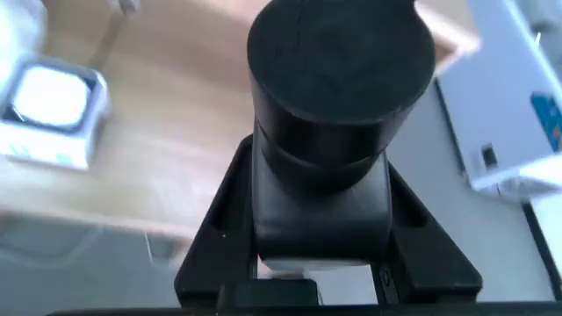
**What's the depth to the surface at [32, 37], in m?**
Looking through the camera, the surface at [32, 37] is about 0.39 m away.

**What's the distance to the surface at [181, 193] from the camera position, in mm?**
The camera sees the surface at [181, 193] at a depth of 434 mm.

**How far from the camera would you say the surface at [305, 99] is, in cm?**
The distance from the camera to the surface at [305, 99] is 5 cm.

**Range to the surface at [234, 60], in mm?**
The camera is separated from the surface at [234, 60] by 593 mm.

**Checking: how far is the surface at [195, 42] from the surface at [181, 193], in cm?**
The Euclidean distance from the surface at [195, 42] to the surface at [181, 193] measures 32 cm.

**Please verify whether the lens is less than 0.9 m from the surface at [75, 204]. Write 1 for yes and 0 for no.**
1

